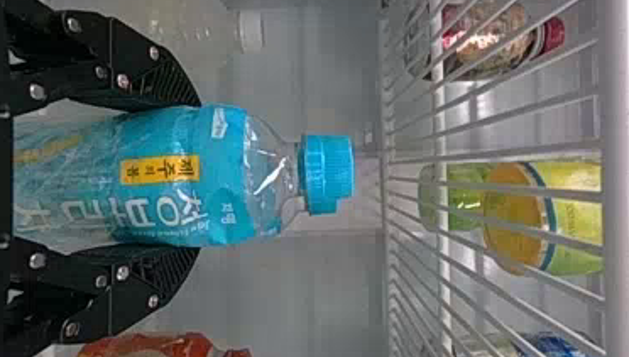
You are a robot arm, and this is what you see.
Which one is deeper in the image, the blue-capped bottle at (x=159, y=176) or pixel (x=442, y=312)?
Pixel (x=442, y=312) is further away.
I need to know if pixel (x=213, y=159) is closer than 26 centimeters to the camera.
yes
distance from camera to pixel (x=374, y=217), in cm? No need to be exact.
That's 43 centimeters.
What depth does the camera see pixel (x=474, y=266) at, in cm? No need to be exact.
Its depth is about 46 centimeters.
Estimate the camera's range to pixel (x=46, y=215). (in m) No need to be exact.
Roughly 0.15 meters from the viewpoint.
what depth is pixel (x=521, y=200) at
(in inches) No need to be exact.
Its depth is about 7 inches.
